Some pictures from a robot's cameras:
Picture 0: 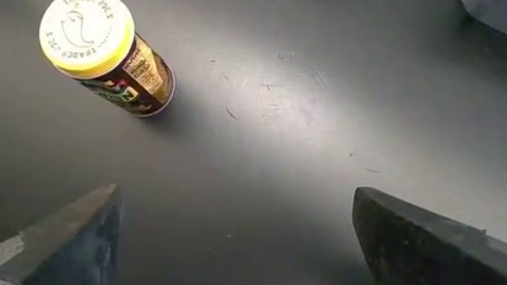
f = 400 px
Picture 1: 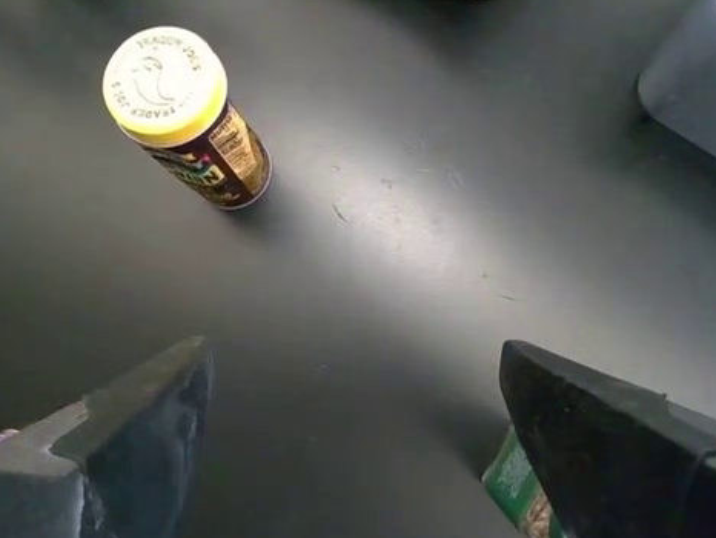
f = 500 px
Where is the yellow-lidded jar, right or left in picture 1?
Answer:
Left.
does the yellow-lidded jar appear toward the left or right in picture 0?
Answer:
Left.
